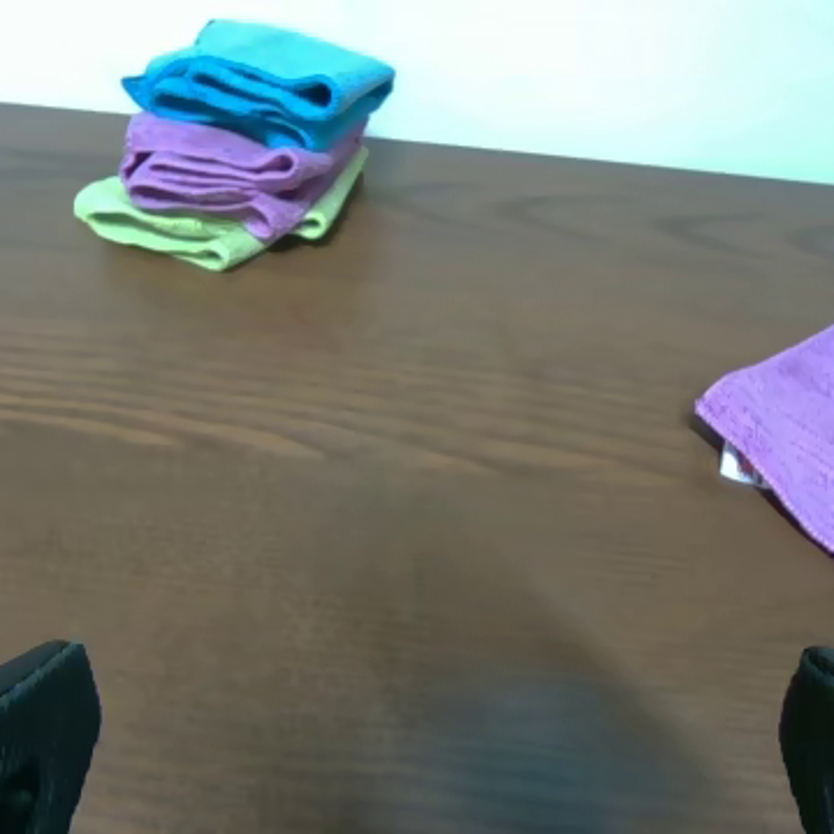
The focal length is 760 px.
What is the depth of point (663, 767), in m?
0.238
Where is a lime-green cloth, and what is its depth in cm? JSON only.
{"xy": [209, 242], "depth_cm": 42.0}
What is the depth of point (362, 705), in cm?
24.4
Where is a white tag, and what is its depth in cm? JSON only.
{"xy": [735, 466], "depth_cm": 34.6}
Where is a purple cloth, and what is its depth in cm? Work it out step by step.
Location: (193, 170)
Edges: (121, 170), (328, 186)
Span in pixels = √((328 − 121)² + (186 − 170)²) = 208 px
Real span ≈ 11.7 cm
Distance = focal length × real span / span in pixels = 760 × 11.7 / 208 = 42.8 cm
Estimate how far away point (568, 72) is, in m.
0.564
